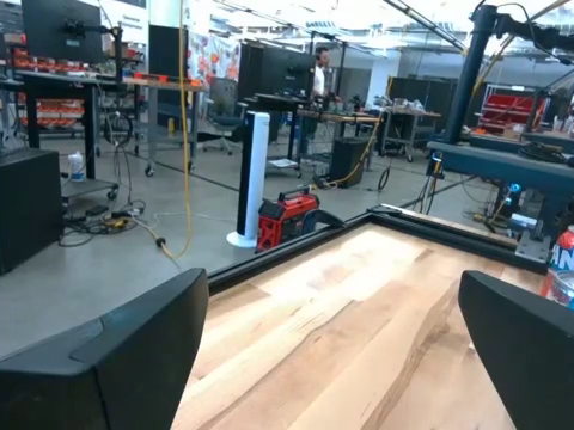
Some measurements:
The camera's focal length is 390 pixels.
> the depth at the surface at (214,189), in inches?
150.7
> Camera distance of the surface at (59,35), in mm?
2504
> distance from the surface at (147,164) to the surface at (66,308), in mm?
2156
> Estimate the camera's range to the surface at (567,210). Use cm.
61.9
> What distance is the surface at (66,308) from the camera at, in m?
1.760
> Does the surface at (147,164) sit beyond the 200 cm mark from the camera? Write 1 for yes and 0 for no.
1
